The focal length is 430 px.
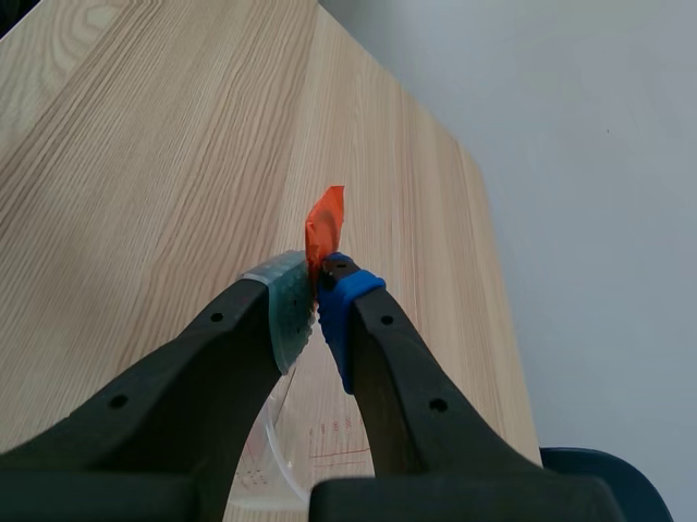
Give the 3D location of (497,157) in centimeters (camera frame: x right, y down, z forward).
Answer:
(32.4, -23.3, 97.1)

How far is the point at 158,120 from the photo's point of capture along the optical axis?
30.8 cm

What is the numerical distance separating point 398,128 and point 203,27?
0.977 feet

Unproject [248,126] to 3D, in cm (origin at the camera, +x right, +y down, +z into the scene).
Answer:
(-9.4, -11.7, 37.7)

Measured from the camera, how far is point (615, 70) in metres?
0.813

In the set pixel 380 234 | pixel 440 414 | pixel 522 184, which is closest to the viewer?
pixel 440 414

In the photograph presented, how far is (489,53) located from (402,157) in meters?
0.530

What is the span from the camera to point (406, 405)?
0.213 feet

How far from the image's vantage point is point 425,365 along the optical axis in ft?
0.242

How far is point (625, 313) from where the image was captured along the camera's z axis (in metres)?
0.887

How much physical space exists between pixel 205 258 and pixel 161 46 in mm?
189

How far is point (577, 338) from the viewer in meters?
0.951

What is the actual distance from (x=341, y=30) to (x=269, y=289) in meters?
0.609

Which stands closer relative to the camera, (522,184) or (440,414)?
(440,414)

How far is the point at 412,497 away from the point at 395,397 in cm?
2.4

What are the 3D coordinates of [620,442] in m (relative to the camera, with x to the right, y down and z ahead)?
(0.599, 0.415, 0.950)

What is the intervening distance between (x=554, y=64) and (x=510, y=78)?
91 mm

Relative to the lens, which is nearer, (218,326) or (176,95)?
(218,326)

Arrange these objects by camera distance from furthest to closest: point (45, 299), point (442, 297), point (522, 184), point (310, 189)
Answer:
1. point (522, 184)
2. point (442, 297)
3. point (310, 189)
4. point (45, 299)

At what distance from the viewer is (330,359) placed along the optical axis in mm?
330

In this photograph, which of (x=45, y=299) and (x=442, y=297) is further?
(x=442, y=297)

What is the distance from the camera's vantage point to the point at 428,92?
1031 mm

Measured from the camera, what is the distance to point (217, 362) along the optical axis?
8.1 cm
